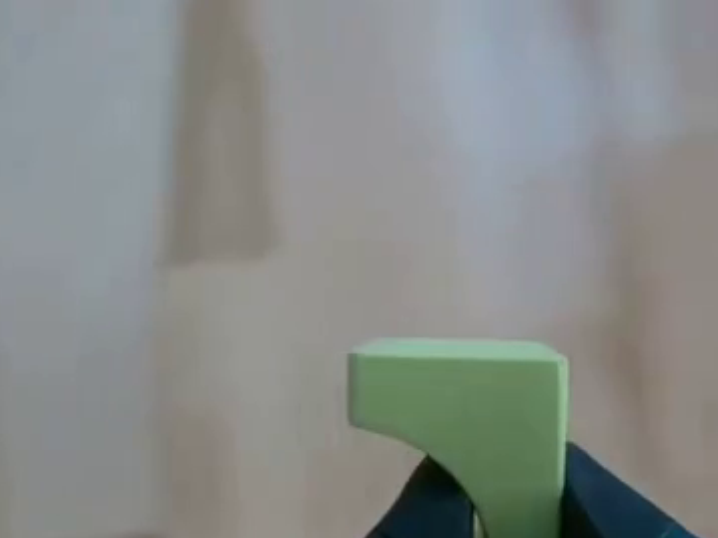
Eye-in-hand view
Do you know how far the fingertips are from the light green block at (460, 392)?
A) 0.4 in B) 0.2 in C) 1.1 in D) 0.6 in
C) 1.1 in
